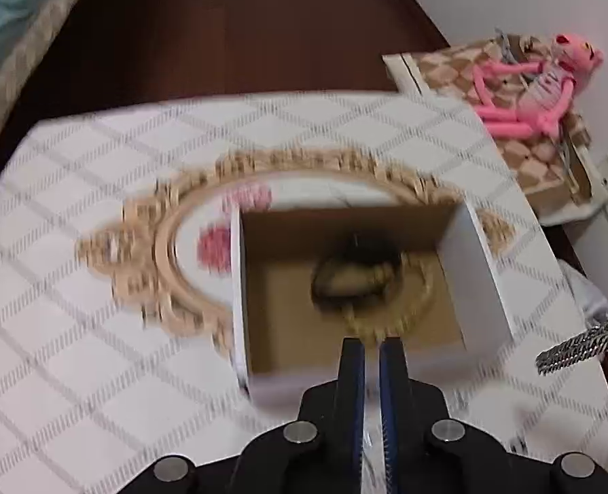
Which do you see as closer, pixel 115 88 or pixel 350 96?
pixel 350 96

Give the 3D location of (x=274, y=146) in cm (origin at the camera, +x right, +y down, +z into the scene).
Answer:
(-3.1, -10.1, 41.2)

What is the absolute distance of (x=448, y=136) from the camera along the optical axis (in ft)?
1.45

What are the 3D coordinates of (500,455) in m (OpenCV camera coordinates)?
(0.037, 0.042, 0.068)

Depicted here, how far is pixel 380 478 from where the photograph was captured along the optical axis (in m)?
0.26

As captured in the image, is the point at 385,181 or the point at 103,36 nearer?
the point at 385,181

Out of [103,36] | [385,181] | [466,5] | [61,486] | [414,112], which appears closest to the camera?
[61,486]

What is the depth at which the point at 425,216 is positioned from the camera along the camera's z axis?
31.5cm

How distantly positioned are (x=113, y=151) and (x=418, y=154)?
1.060 ft

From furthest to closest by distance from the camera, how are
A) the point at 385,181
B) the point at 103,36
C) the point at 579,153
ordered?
the point at 103,36, the point at 579,153, the point at 385,181

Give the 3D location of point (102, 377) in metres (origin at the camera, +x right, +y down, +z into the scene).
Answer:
(-0.157, 0.098, 0.282)

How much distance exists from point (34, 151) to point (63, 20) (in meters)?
0.46

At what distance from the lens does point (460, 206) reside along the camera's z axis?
0.31 meters

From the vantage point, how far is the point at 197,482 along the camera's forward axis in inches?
2.86

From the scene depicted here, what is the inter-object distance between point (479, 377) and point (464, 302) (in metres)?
0.06

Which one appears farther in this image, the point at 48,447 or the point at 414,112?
the point at 414,112

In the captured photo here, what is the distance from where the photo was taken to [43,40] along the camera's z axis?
1.904 ft

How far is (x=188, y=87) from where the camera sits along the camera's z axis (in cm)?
112.6

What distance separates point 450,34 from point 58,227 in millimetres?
1314

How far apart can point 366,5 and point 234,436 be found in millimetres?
1692

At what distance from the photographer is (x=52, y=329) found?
0.30 meters

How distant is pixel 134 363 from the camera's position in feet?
0.95

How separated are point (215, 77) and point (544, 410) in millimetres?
1183
